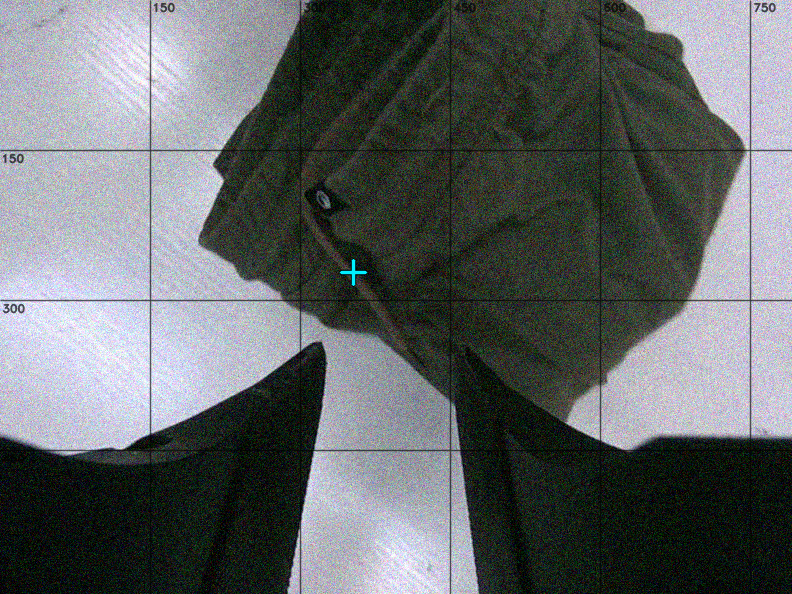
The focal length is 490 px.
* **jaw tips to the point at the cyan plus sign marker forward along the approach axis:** 7.3 cm
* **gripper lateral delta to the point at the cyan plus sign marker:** 2.0 cm left
